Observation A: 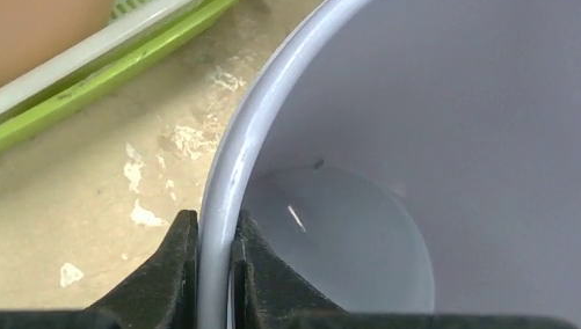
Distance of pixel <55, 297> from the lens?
34.7 cm
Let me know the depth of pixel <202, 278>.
10.2 cm
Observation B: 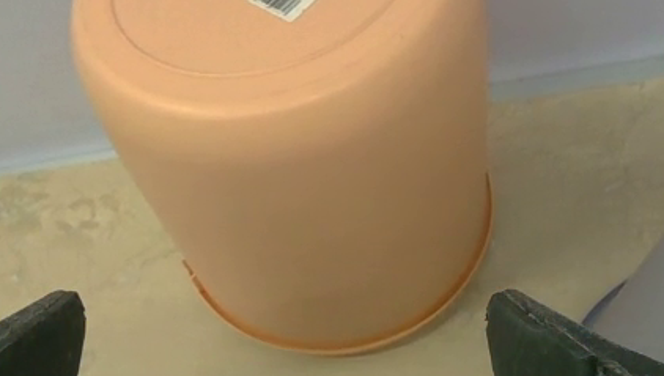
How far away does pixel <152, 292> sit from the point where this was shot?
51.9 cm
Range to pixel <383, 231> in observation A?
24.1 cm
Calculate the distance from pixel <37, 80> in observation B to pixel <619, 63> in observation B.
47.4 cm
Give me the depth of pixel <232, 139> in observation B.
28.9 cm
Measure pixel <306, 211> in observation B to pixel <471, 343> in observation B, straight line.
19.7 cm
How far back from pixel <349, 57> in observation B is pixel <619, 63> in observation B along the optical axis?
28.6 cm
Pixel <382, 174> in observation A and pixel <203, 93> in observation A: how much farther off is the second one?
17.8 cm
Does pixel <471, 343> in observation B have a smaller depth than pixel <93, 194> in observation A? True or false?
false
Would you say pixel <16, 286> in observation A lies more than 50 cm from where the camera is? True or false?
false
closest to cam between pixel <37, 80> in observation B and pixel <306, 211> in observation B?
pixel <306, 211> in observation B
